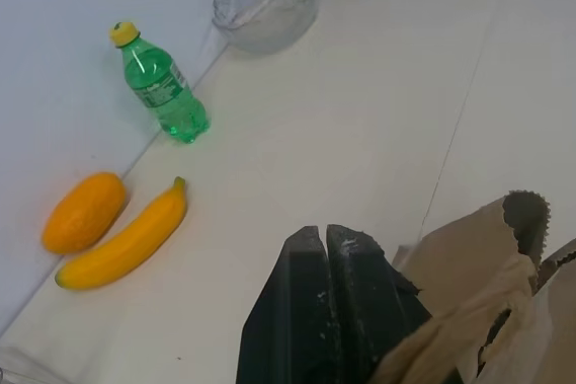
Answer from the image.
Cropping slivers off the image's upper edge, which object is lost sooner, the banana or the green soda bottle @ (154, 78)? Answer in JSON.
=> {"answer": "the green soda bottle"}
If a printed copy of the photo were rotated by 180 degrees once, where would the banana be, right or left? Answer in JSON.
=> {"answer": "right"}
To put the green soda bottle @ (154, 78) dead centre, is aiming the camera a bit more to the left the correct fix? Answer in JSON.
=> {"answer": "yes"}
